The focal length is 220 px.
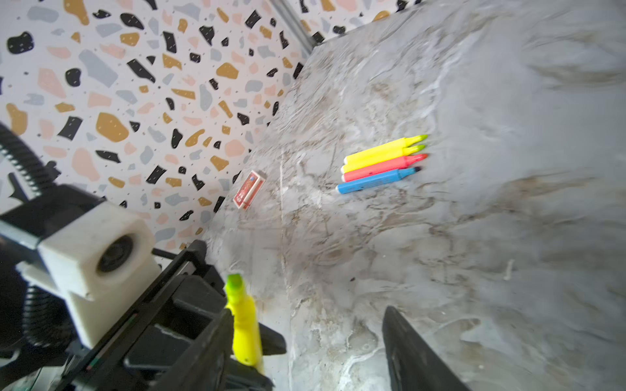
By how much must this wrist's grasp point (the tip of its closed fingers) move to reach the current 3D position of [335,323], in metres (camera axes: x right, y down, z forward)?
(0.034, 0.097, 0.171)

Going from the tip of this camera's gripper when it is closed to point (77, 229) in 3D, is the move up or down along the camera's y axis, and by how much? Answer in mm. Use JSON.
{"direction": "up", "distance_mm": 36}

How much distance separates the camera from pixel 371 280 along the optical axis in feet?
0.85

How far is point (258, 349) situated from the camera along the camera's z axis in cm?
12.1

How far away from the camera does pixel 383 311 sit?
236 millimetres

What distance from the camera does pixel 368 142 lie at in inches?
14.23

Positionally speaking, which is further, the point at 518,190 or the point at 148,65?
the point at 148,65

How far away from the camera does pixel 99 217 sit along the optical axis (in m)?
0.10

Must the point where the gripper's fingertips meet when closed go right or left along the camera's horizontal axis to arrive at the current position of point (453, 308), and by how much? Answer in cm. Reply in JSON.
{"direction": "right", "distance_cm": 13.3}

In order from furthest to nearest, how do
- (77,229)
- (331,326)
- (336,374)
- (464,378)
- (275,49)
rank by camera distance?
(275,49) > (331,326) > (336,374) > (464,378) > (77,229)

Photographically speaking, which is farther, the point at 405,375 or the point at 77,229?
the point at 77,229

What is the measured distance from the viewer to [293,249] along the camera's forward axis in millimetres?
367

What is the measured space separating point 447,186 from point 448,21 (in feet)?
0.96

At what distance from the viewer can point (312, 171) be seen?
427mm

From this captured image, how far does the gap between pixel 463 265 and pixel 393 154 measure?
151 millimetres

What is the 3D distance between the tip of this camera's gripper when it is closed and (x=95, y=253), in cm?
9.4

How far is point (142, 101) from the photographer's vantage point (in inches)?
21.86

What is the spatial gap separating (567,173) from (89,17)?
2.714 feet

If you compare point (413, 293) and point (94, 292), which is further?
point (413, 293)

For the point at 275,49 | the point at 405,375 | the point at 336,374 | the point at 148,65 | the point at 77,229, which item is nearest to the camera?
the point at 405,375

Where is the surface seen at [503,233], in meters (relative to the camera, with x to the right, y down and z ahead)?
(0.177, 0.034, 0.199)

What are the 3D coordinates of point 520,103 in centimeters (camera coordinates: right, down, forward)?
(22.9, -9.1, 23.7)

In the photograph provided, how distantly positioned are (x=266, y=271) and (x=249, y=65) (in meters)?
0.58

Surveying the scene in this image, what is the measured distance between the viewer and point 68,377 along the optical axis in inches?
4.61

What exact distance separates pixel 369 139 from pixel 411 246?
0.596ft

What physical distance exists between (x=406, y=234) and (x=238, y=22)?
70.0 centimetres

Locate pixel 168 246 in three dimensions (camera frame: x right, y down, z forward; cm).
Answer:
(-42.2, 14.9, 66.1)
